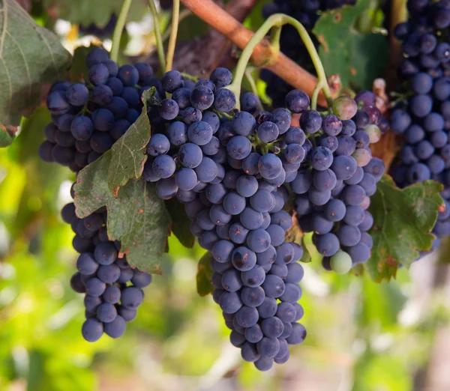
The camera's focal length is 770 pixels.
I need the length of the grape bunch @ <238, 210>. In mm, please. 165 millimetres
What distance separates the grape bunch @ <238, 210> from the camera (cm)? 43.0 centimetres
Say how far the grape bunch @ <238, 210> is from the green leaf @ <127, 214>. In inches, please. 2.9 inches
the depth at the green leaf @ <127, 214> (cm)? 46.4 centimetres
